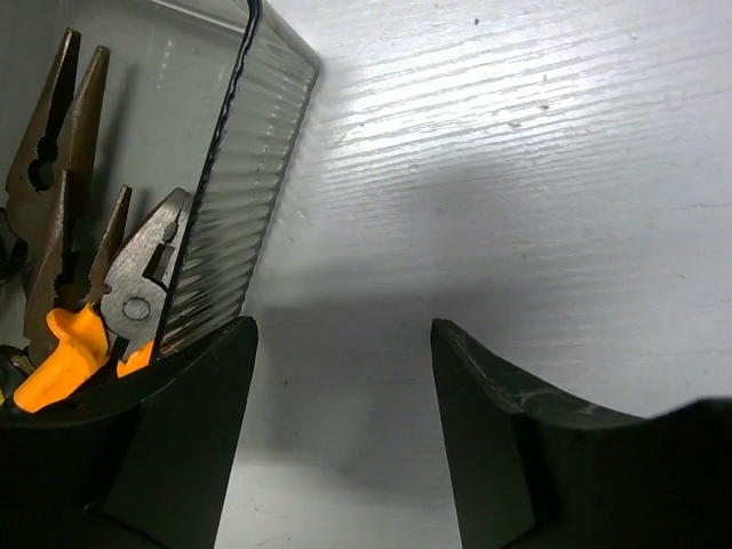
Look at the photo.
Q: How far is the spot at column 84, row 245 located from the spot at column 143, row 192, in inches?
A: approximately 1.3 inches
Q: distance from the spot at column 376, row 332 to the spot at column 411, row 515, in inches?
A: approximately 3.0 inches
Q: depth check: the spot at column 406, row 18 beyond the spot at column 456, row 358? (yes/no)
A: yes
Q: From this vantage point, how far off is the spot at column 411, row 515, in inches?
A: approximately 6.8 inches
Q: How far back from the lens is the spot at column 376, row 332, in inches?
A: approximately 6.2 inches
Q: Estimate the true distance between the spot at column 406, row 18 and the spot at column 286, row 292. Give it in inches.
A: approximately 3.8 inches
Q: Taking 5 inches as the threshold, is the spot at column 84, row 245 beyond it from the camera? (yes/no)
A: yes
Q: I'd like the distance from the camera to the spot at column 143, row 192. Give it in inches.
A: approximately 6.3 inches
